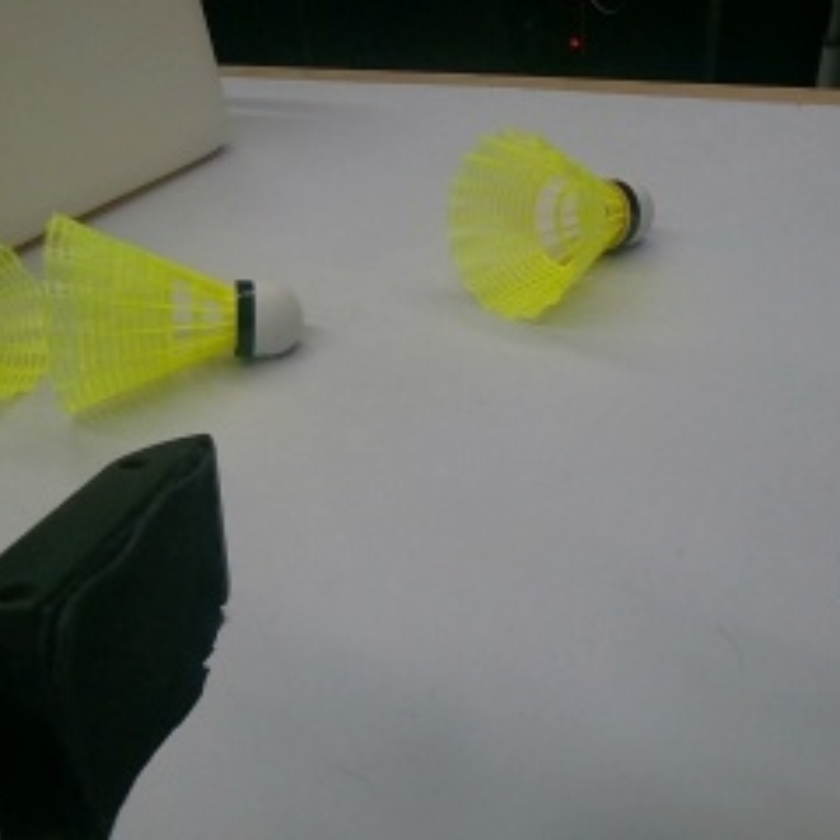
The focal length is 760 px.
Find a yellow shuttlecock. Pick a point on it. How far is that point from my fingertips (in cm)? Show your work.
Where the fingertips would meet: at (531, 464), depth ~ 11.2 cm
Yellow shuttlecock: at (540, 218), depth ~ 30.0 cm
Ahead = object depth - fingertip depth = 30.0 - 11.2 = 18.8 cm
Right of the fingertips ~ 1.9 cm
Down from the fingertips ~ -8.6 cm
Total distance = sqrt(ahead**2 + right**2 + down**2) = sqrt(18.8**2 + 1.9**2 + (-8.6)**2) = 20.8 cm
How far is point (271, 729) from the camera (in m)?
0.16
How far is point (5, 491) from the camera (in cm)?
23.0
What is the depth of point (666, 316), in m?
0.27
